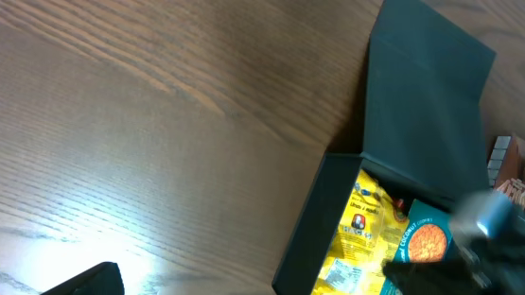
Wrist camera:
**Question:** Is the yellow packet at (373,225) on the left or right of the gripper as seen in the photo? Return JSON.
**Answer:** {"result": "right"}

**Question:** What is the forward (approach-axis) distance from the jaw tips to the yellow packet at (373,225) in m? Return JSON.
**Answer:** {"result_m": 0.21}

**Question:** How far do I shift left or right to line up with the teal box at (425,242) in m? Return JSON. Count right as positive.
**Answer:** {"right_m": 0.21}

